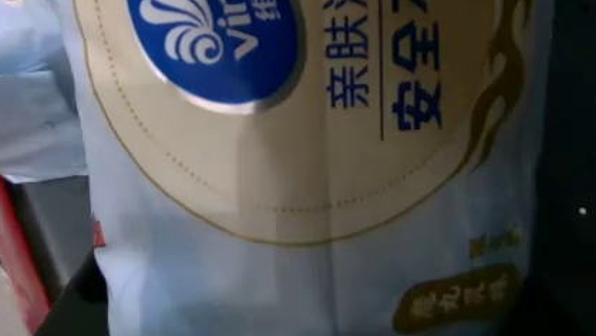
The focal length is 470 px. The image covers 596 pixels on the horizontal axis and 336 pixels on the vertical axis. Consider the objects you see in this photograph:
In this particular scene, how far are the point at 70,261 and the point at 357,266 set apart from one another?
0.665 ft

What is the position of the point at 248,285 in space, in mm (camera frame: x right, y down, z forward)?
(-8, 18, 70)

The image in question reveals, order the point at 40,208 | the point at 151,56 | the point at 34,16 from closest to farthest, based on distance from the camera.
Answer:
the point at 151,56
the point at 34,16
the point at 40,208

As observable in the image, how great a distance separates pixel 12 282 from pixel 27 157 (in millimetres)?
66

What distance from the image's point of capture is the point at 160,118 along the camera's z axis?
2.54 inches

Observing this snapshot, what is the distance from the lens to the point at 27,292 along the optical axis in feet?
0.717

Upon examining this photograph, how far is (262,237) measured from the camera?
6.8cm

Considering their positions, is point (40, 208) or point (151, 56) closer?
point (151, 56)

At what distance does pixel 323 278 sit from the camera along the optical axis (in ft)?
0.229

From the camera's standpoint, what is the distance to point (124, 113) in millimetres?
65

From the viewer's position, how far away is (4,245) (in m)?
0.225

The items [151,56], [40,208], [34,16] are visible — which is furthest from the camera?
[40,208]

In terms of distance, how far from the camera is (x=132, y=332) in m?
0.073

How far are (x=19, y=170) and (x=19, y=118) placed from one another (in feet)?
0.161

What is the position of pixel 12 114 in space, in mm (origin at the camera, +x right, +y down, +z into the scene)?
(-115, -21, 178)

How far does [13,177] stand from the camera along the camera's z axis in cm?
22.5

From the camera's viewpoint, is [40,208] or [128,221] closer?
[128,221]

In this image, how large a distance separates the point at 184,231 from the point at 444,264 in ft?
0.128

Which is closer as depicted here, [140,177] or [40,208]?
[140,177]

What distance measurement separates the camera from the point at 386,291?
2.80 inches

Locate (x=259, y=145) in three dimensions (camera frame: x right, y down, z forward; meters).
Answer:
(-0.006, -0.003, 0.064)

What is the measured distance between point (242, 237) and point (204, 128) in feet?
0.055
